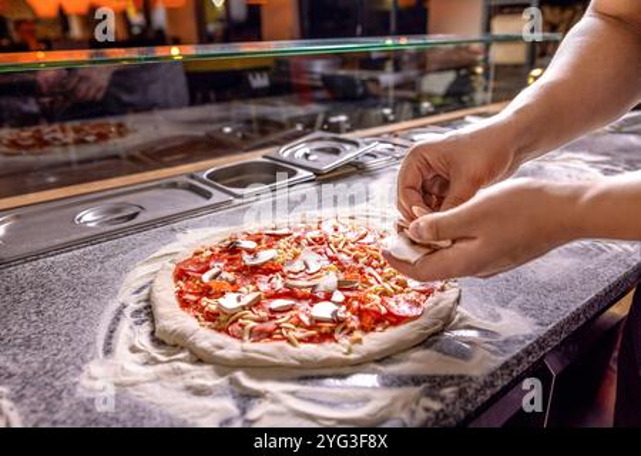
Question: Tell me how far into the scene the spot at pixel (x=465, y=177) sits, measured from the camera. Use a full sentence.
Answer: From where the picture was taken, the spot at pixel (x=465, y=177) is about 784 millimetres away.

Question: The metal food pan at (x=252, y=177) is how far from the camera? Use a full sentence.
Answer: The range from the camera to the metal food pan at (x=252, y=177) is 1161 millimetres.

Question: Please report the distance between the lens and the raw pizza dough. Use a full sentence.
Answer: The range from the camera to the raw pizza dough is 656 millimetres.

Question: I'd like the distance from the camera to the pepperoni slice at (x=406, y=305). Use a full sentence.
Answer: The camera is separated from the pepperoni slice at (x=406, y=305) by 724 millimetres.

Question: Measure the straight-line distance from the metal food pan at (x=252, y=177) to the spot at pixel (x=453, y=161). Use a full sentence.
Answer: The real-world distance between the metal food pan at (x=252, y=177) and the spot at pixel (x=453, y=161) is approximately 457 millimetres.

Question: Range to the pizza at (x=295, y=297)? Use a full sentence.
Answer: The pizza at (x=295, y=297) appears at a camera distance of 746 millimetres.

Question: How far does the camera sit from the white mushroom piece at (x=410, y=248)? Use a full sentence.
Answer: In camera coordinates, the white mushroom piece at (x=410, y=248) has a depth of 664 millimetres.

